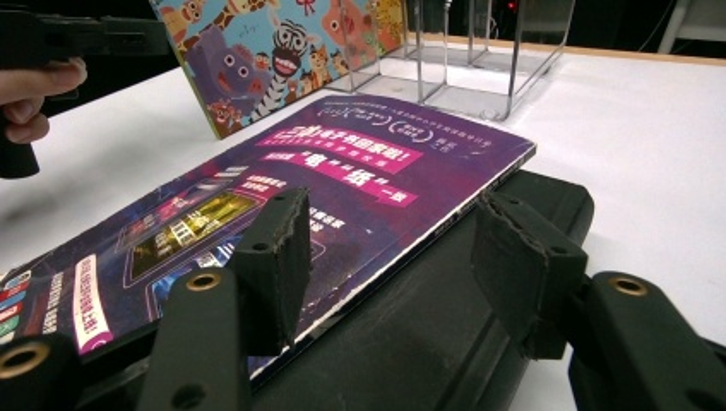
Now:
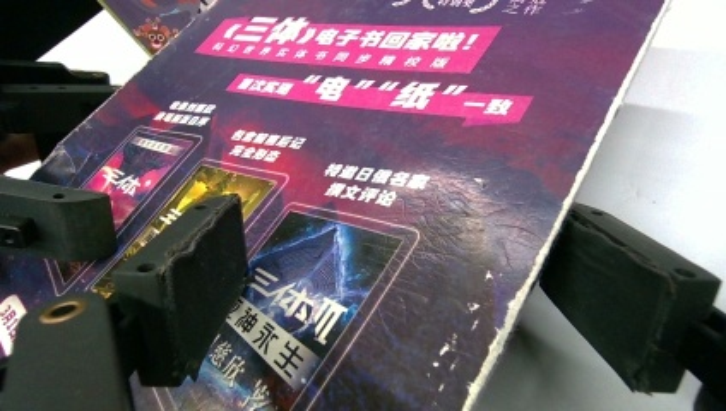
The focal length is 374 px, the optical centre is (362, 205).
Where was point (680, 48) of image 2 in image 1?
[643, 214]
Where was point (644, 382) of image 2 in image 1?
on the gripper
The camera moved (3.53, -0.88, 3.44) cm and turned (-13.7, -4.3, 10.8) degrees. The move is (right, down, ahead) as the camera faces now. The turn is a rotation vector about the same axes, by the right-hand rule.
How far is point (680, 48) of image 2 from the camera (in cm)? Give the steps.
Same point in image 1: (643, 214)
Lens distortion: small
Without the rotation = (643, 214) rotated by (13.7, 4.3, -10.8) degrees = (690, 59)
Parallax in y = 59 − 48 = 11 px
Pixels from centre = 59 − 205 = -146 px
Depth = (focal length × move down − pixels from centre × move ahead) / parallax = (374 × (-0.88) − (-146) × 3.44) / 11 = (-329.12 − (-502.24)) / 11 = 173.12 / 11 = 15.7 cm
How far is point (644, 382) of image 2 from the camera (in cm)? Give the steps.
Same point in image 1: it moves with the camera, so can't triangulate
Depth by eye ≈ 6.7 cm
